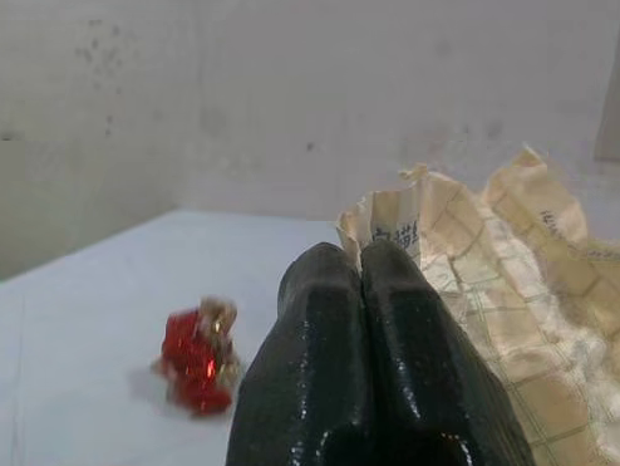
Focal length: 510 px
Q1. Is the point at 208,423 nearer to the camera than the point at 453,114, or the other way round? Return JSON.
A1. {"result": "point at 208,423"}

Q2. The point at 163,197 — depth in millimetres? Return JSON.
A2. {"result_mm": 901}

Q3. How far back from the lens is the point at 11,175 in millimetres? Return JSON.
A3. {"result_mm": 941}

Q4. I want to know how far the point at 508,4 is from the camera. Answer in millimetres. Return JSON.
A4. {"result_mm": 819}

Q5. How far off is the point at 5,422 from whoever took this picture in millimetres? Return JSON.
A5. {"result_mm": 290}

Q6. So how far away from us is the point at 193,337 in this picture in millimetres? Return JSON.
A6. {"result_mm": 320}

